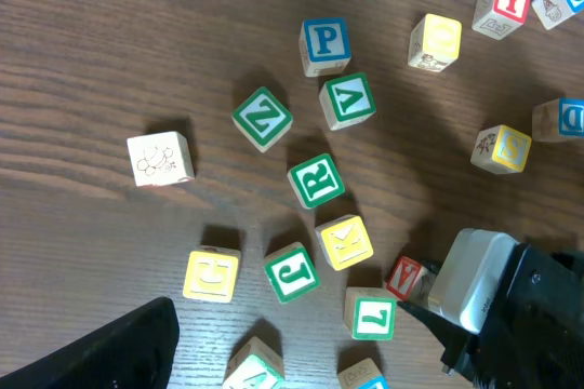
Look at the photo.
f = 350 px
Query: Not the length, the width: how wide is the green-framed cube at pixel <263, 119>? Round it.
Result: 0.03 meters
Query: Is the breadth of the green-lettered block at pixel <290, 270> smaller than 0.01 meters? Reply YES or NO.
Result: NO
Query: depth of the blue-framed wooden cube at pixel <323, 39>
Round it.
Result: 0.24 meters
